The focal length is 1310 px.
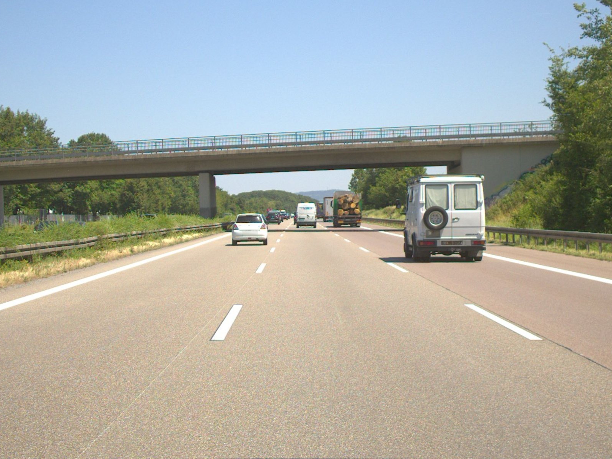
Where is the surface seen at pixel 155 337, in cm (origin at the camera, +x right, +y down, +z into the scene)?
(-183, 131, 1591)

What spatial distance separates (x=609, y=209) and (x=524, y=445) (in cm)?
5117

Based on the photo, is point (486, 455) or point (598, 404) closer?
point (486, 455)

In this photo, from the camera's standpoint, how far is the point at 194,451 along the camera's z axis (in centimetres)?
838

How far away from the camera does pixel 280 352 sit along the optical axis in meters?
14.3

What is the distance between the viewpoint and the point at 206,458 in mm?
8163

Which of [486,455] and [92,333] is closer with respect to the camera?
[486,455]

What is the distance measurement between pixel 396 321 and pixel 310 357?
4.72 m

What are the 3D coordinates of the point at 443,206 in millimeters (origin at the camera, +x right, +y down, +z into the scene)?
(4062, -671, 38699)

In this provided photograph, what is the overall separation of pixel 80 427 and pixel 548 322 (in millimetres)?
9908

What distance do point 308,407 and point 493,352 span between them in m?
4.44

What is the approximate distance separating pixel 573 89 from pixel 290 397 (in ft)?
176

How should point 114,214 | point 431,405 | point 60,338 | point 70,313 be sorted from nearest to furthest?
point 431,405, point 60,338, point 70,313, point 114,214

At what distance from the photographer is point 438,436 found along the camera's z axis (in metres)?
8.96

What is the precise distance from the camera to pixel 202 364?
43.2 feet

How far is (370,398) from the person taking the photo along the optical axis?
35.2ft

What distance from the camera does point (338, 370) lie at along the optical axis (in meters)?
12.7

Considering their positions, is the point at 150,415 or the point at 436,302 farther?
the point at 436,302

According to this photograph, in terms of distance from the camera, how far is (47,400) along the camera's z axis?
10.6 m

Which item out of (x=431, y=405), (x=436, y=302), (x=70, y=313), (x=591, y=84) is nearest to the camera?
(x=431, y=405)

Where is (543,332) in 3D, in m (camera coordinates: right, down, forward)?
(2.98, 1.29, 16.50)

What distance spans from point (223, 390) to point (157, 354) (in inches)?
121

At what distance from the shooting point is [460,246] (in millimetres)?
38603
